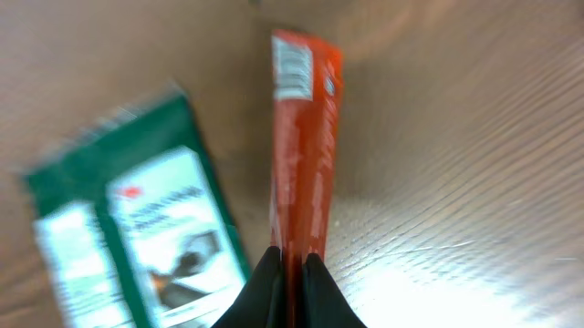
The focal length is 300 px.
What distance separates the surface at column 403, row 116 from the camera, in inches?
Approx. 6.7 in

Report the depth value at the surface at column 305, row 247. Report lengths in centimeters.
Approx. 9.1 cm

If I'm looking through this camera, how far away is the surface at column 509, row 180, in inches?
Approx. 6.2 in

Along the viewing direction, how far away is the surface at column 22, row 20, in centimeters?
Approx. 22.5 cm

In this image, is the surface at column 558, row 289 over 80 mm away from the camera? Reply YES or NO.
YES

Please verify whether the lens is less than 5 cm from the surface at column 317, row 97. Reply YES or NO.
NO

